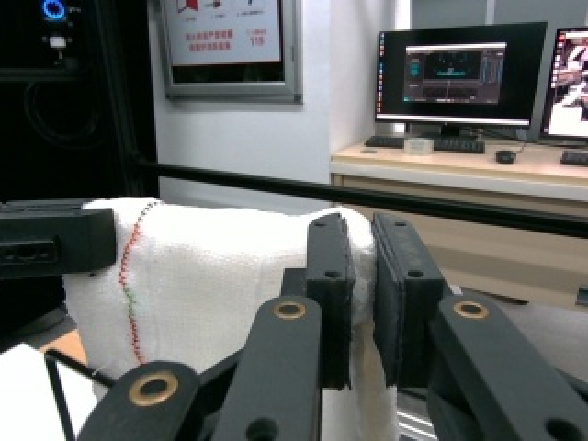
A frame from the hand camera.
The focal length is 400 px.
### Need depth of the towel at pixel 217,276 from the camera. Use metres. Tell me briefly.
From the lens, the towel at pixel 217,276 is about 0.15 meters away.

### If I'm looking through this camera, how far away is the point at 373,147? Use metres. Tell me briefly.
Looking through the camera, the point at 373,147 is about 1.50 meters away.

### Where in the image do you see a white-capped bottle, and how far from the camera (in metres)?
I don't see any white-capped bottle in this image.

